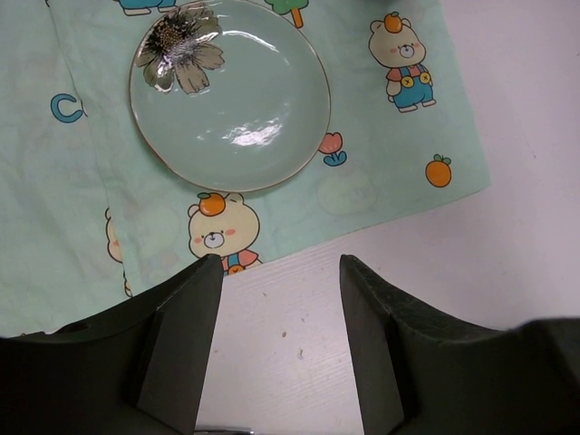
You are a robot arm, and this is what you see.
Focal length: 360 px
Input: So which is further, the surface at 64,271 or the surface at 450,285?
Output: surface at 450,285
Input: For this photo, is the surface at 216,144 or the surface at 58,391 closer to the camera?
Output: surface at 58,391
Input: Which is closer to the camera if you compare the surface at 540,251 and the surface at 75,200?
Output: surface at 75,200
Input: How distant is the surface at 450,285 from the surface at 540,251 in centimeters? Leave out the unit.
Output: 14.5
